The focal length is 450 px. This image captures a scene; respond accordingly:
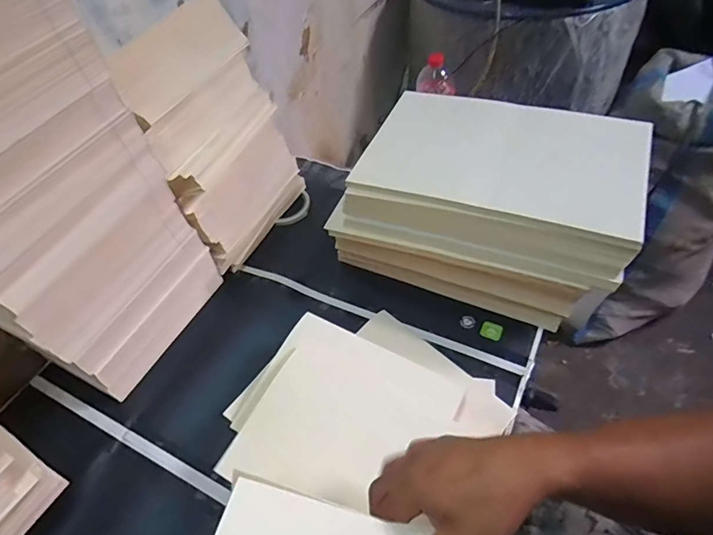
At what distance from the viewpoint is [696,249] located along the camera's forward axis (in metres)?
1.205

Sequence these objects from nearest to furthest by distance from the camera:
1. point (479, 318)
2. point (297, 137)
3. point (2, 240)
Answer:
point (2, 240) < point (479, 318) < point (297, 137)

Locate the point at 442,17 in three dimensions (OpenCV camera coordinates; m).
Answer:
(0.216, -0.630, 1.144)

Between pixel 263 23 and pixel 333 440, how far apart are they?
0.771 metres

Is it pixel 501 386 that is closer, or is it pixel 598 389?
pixel 501 386

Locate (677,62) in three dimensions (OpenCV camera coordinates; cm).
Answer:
(95.7, -61.1, 135.4)

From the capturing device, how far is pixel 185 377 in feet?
2.009

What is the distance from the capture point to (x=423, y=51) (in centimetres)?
130.5

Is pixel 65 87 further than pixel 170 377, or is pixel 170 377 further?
pixel 170 377

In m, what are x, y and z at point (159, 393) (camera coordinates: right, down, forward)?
(-0.261, 0.167, 0.598)

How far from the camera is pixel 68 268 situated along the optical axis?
49.4 cm

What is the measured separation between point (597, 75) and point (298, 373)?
103.0 cm

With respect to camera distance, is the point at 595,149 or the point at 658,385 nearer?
the point at 595,149

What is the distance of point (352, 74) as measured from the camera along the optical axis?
1.235 meters

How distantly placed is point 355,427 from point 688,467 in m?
0.292

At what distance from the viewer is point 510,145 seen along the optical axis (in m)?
0.681

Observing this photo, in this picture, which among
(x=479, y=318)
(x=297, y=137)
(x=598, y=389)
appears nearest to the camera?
(x=479, y=318)

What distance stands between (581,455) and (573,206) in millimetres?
512

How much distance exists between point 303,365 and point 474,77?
933 millimetres

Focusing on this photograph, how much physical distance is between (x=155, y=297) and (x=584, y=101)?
3.589 feet

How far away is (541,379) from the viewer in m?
1.351

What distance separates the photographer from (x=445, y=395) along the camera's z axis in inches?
20.59

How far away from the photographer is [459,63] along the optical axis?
1177 mm
